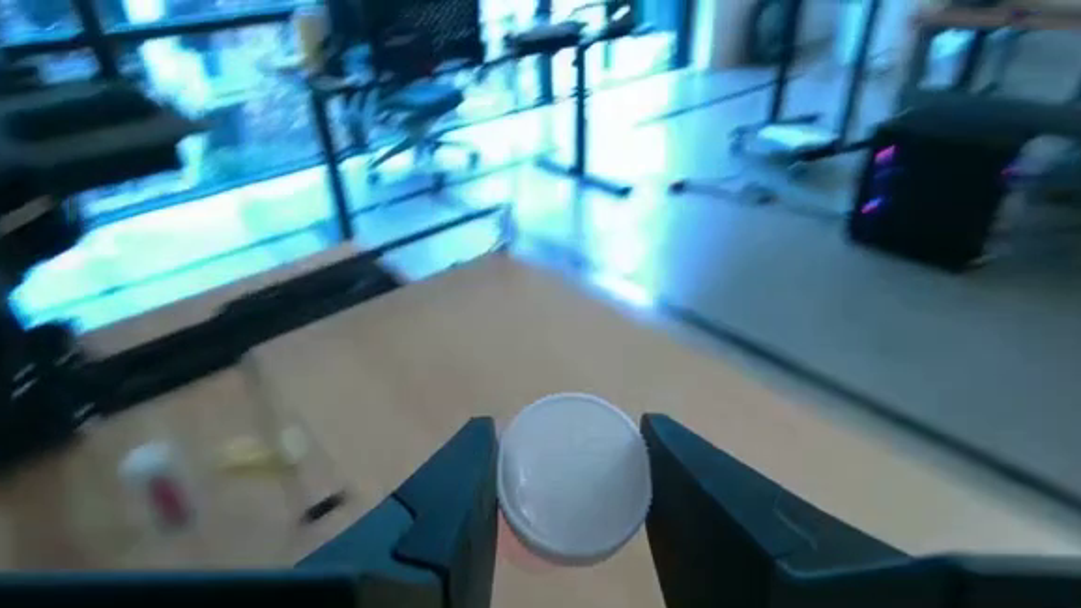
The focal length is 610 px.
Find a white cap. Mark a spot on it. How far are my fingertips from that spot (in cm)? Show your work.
Where the fingertips would meet: at (573, 442), depth: about 10.9 cm
White cap: at (575, 485), depth: about 9.5 cm
Ahead = object depth - fingertip depth = 9.5 - 10.9 = -1.4 cm
Right of the fingertips: about -0.1 cm
Down from the fingertips: about 0.5 cm
Distance = sqrt(ahead^2 + right^2 + down^2) = sqrt((-1.4)^2 + (-0.1)^2 + 0.5^2) = 1.5 cm
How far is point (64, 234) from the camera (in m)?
0.442
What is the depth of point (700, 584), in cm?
7.5
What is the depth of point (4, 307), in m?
0.472
